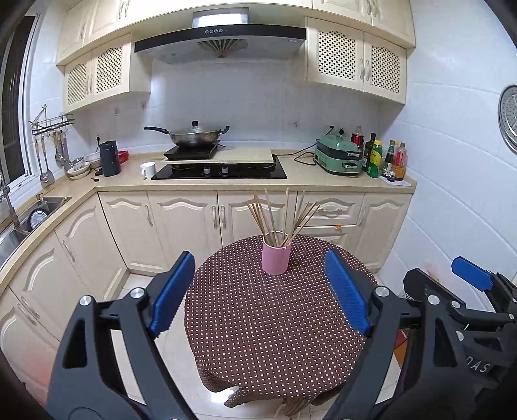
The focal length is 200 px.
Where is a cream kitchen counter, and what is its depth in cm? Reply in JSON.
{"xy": [310, 183], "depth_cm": 100.4}
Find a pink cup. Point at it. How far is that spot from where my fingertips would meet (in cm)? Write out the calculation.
Where the fingertips would meet: at (259, 251), depth ≈ 13.1 cm
Pink cup: at (275, 257), depth ≈ 53.6 cm
Forward = object depth − fingertip depth = 53.6 − 13.1 = 40.5 cm
Right of the fingertips ≈ 4.5 cm
Down from the fingertips ≈ 12.6 cm
Total distance = √(forward² + right² + down²) = √(40.5² + 4.5² + 12.6²) = 42.7 cm
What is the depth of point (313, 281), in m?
0.541
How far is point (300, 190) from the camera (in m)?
0.997
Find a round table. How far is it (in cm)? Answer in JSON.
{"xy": [271, 326], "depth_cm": 40.9}
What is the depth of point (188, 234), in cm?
110.1
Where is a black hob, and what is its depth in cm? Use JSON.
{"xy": [220, 171], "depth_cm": 107.6}
